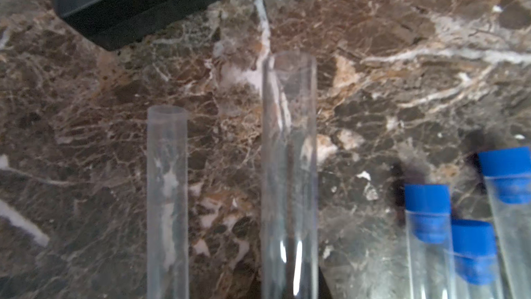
In the gripper's forward direction, the gap from the tips to the blue stopper at (426, 198) measures 0.008 m.
In gripper coordinates, the offset from the fingertips to the test tube at (479, 290) is 0.080 m to the right, 0.005 m down and 0.004 m back.
With respect to the gripper tips, the lateral displacement of the blue stopper at (426, 198) is 0.054 m to the right.
In the camera picture, the jaws need to travel toward the blue stopper at (426, 198) by going up.
